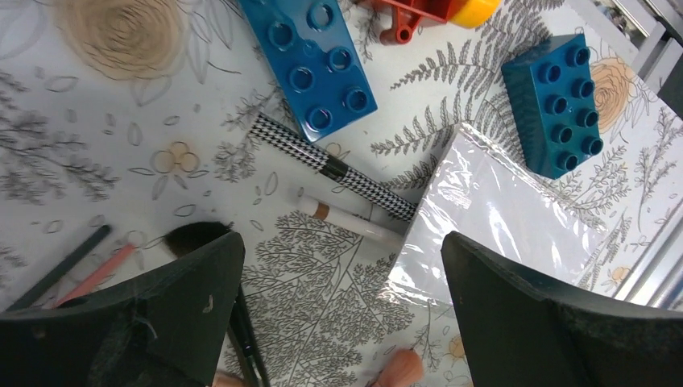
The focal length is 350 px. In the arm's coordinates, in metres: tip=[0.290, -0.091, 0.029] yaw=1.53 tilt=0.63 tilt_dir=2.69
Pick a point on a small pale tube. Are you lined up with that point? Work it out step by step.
Small pale tube: at (319, 210)
Spot straight below the gripper: (331, 223)
Gap right in the picture ≈ -0.005 m
Gap up in the picture ≈ 0.008 m
Picture right, in the arm's axes = (cos(yaw), sin(yaw)) = (cos(1.53), sin(1.53)) = (0.041, 0.999)
Picture up, in the arm's axes = (-sin(yaw), cos(yaw)) = (-0.999, 0.041)
Move = gap right · picture right + gap up · picture up = -0.005 · (0.041, 0.999) + 0.008 · (-0.999, 0.041) = (-0.008, -0.005) m
Goal = tip + move = (0.290, -0.091) + (-0.008, -0.005) = (0.282, -0.096) m
Distance to move = √((-0.008)² + (-0.005)²) = 0.009 m
Lined up (within 0.02 m)? 0.009 < 0.02, so yes
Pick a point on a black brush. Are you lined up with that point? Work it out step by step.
Black brush: at (192, 234)
Spot straight below the gripper: (331, 223)
Gap right in the picture ≈ -0.061 m
Gap up in the picture ≈ 0.003 m
Picture right, in the arm's axes = (cos(yaw), sin(yaw)) = (cos(1.53), sin(1.53)) = (0.041, 0.999)
Picture up, in the arm's axes = (-sin(yaw), cos(yaw)) = (-0.999, 0.041)
Move = gap right · picture right + gap up · picture up = -0.061 · (0.041, 0.999) + 0.003 · (-0.999, 0.041) = (-0.005, -0.061) m
Goal = tip + move = (0.290, -0.091) + (-0.005, -0.061) = (0.285, -0.152) m
Distance to move = √((-0.005)² + (-0.061)²) = 0.061 m
Lined up (within 0.02 m)? 0.061 ≥ 0.02, so no
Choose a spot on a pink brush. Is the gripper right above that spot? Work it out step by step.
Pink brush: at (112, 264)
Spot straight below the gripper: (331, 223)
Gap right in the picture ≈ -0.096 m
Gap up in the picture ≈ -0.009 m
Picture right, in the arm's axes = (cos(yaw), sin(yaw)) = (cos(1.53), sin(1.53)) = (0.041, 0.999)
Picture up, in the arm's axes = (-sin(yaw), cos(yaw)) = (-0.999, 0.041)
Move = gap right · picture right + gap up · picture up = -0.096 · (0.041, 0.999) + (-0.009) · (-0.999, 0.041) = (0.005, -0.096) m
Goal = tip + move = (0.290, -0.091) + (0.005, -0.096) = (0.295, -0.187) m
Distance to move = √(0.005² + (-0.096)²) = 0.096 m
Lined up (within 0.02 m)? 0.096 ≥ 0.02, so no
